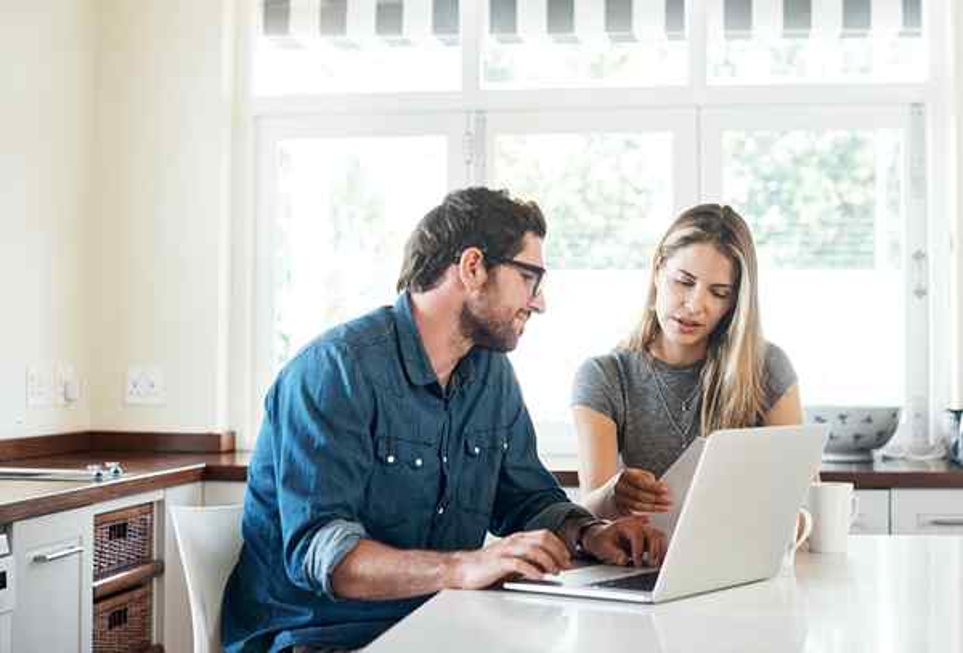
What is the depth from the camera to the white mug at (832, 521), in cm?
194.8
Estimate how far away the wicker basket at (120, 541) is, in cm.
294.5
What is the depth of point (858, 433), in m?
3.381
